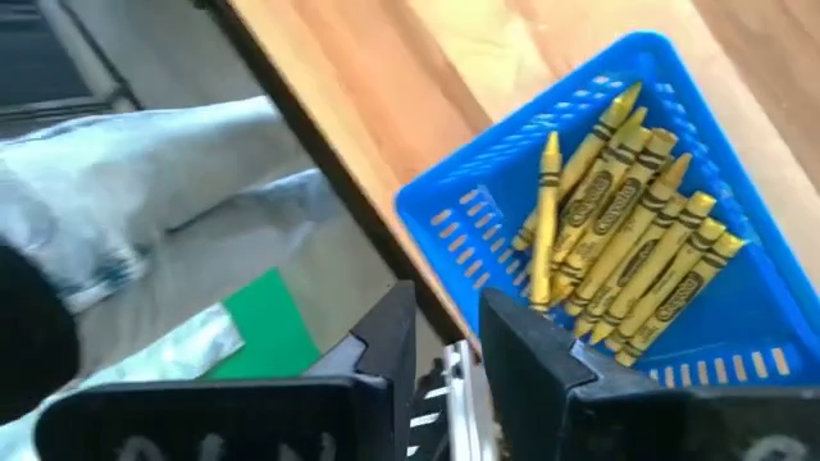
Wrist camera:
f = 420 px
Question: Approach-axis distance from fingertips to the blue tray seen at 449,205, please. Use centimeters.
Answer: 9.1

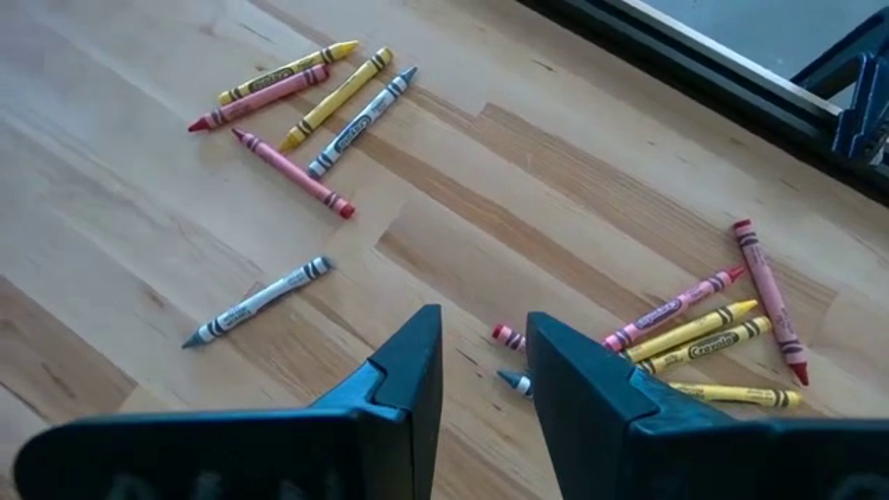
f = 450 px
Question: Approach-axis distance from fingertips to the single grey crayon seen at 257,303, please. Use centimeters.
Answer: 12.6

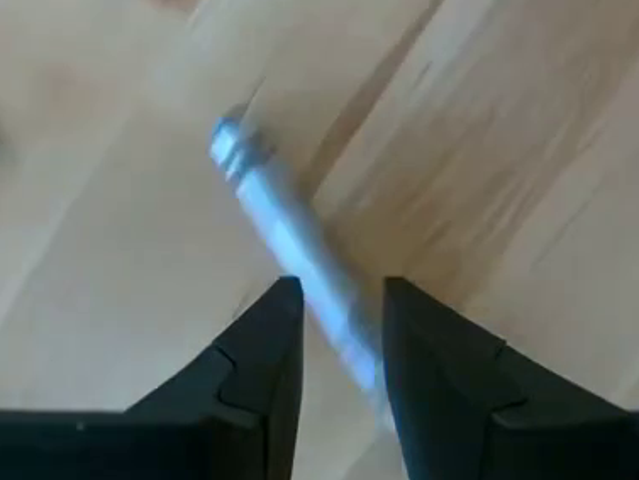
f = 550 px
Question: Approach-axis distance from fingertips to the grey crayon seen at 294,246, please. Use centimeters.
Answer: 1.6

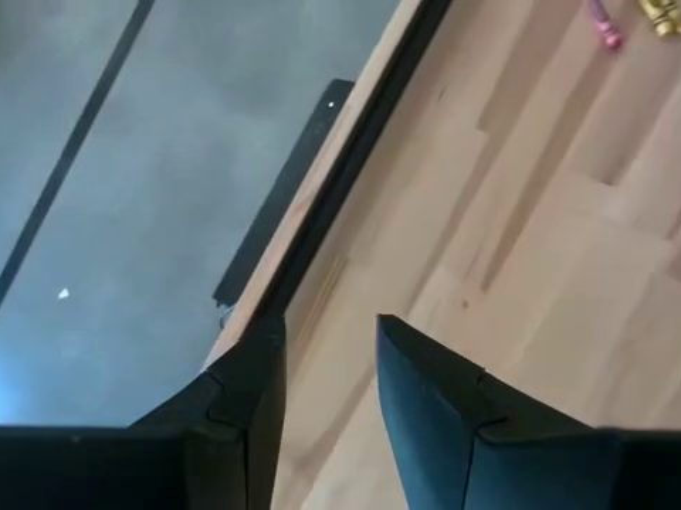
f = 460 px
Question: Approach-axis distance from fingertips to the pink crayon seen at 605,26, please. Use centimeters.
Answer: 30.1

